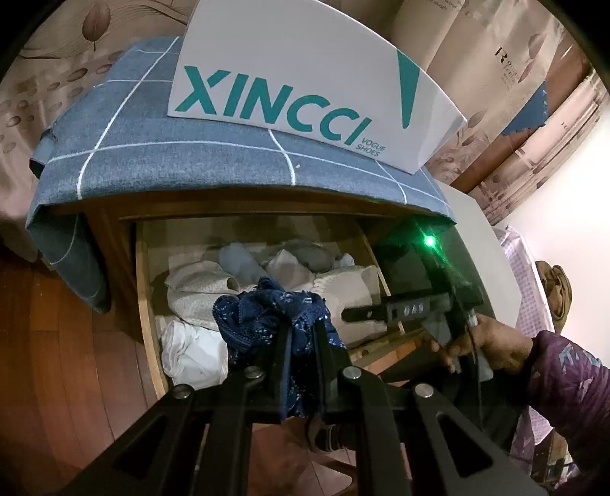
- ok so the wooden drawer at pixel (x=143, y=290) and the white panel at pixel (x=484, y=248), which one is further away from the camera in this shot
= white panel
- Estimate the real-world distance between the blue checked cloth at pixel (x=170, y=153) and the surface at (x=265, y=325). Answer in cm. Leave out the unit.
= 11.0
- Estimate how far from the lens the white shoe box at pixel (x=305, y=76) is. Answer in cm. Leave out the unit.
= 12.9
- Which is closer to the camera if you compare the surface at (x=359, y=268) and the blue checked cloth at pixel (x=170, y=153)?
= blue checked cloth at pixel (x=170, y=153)
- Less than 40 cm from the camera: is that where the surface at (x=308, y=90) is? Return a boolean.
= True
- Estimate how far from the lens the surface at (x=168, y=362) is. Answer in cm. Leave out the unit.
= 21.0
